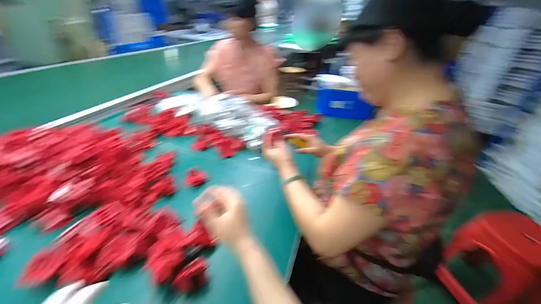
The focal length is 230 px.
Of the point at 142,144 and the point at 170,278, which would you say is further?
the point at 142,144

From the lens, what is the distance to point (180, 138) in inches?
37.10

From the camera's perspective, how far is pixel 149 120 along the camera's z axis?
105.6cm

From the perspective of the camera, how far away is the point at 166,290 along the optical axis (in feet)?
1.492

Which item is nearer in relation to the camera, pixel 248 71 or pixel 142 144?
pixel 142 144

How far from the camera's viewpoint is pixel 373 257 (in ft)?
1.756

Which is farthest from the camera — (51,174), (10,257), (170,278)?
(51,174)

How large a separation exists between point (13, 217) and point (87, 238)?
229mm

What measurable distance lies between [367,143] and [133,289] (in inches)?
20.94

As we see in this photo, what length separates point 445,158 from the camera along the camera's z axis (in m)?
0.365

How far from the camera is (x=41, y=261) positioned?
451mm

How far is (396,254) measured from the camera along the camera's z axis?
20.36 inches

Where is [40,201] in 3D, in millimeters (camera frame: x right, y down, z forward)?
(-563, 122, 566)

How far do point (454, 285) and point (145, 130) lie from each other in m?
1.664

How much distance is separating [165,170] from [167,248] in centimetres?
31.7

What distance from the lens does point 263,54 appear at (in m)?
1.408

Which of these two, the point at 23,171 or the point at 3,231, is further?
the point at 23,171

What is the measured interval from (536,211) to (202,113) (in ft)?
7.127

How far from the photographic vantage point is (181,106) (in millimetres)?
1174

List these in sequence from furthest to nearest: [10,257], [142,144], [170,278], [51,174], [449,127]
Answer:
[142,144]
[51,174]
[10,257]
[170,278]
[449,127]

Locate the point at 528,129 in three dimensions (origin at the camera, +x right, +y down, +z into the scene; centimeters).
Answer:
(183.8, -16.3, 164.7)

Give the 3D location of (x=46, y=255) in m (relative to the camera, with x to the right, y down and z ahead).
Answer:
(-0.445, 0.206, 0.459)

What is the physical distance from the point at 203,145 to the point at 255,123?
0.792 ft
